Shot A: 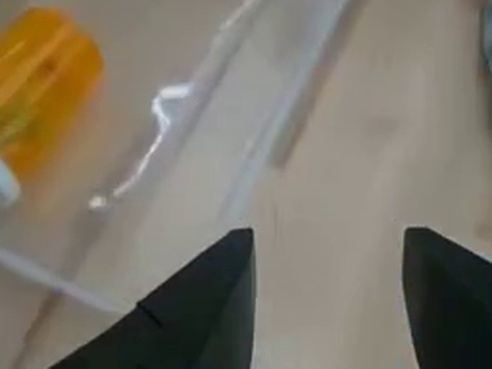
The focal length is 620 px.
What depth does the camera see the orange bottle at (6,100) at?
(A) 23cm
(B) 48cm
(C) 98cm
A
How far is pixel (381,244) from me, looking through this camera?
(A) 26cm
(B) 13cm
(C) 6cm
A
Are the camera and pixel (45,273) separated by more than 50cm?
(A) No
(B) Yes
A
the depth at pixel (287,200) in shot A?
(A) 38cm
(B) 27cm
B
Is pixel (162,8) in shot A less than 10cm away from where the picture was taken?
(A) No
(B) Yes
A
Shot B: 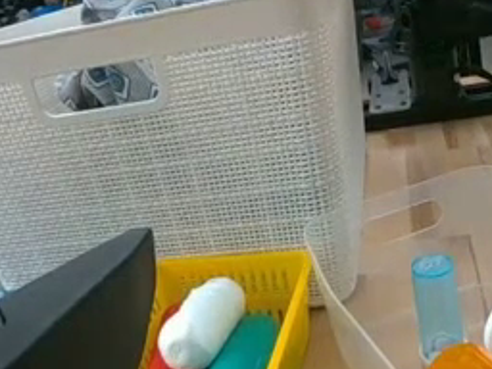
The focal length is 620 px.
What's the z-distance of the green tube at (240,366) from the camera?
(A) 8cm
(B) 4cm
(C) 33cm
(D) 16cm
C
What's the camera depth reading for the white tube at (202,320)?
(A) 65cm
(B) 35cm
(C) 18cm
B
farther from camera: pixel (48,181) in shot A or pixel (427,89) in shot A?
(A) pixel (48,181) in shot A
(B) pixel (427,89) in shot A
B
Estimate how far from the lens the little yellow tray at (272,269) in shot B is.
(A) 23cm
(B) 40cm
B
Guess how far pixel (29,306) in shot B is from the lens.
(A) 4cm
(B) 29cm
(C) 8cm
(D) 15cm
C
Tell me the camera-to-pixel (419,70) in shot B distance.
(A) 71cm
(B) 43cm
A
